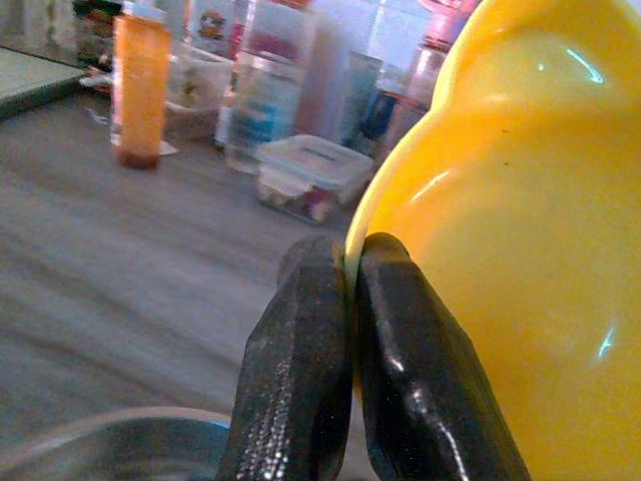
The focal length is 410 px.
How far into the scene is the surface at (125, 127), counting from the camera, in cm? 40.4
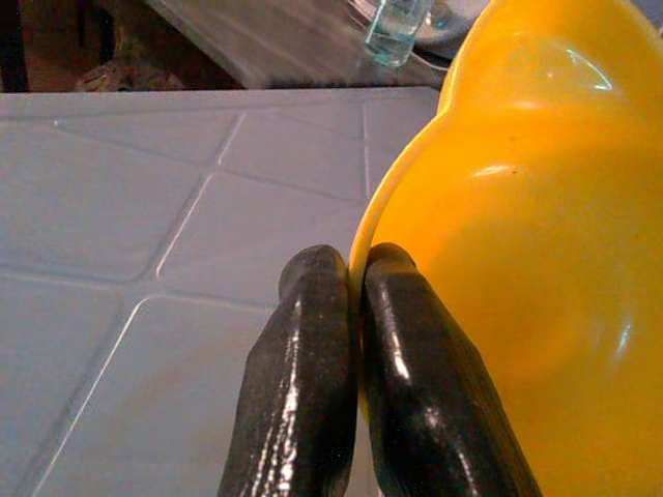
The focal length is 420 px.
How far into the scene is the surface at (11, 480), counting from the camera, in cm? 10.3
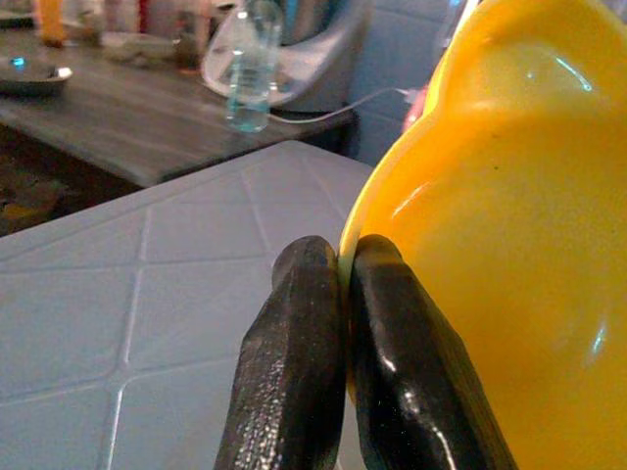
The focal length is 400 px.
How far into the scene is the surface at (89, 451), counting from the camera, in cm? 15.6
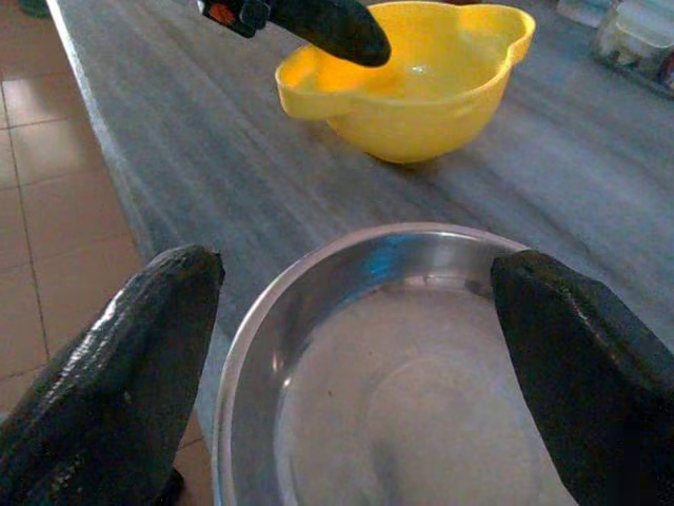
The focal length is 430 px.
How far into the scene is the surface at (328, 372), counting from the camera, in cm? 17.5
